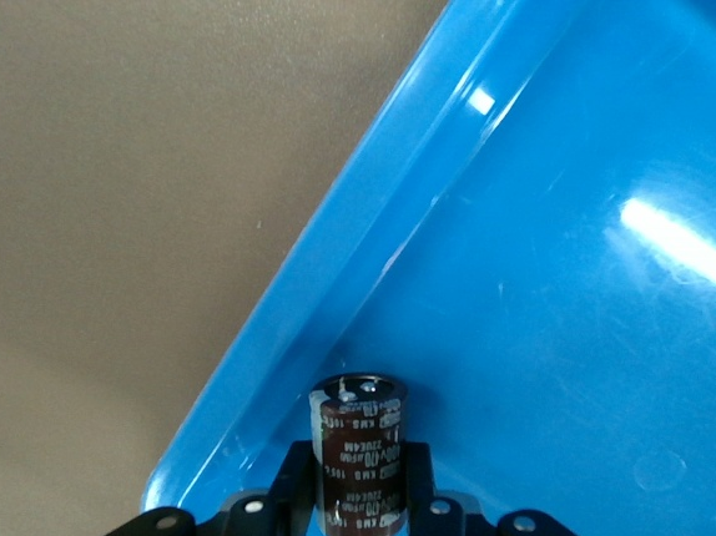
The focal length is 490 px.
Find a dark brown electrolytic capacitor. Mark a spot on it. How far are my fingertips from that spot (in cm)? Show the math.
Where the fingertips would meet: at (359, 487), depth ≈ 16.4 cm
Dark brown electrolytic capacitor: at (357, 460), depth ≈ 13.7 cm
Forward = object depth - fingertip depth = 13.7 - 16.4 = -2.7 cm
Right of the fingertips ≈ 0.1 cm
Down from the fingertips ≈ -1.8 cm
Distance = sqrt(forward^2 + right^2 + down^2) = sqrt((-2.7)^2 + 0.1^2 + (-1.8)^2) = 3.2 cm
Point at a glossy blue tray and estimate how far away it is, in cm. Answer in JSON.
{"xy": [585, 313], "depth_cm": 14.7}
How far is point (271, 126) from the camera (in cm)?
15.1
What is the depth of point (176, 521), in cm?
10.9
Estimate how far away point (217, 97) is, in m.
0.152
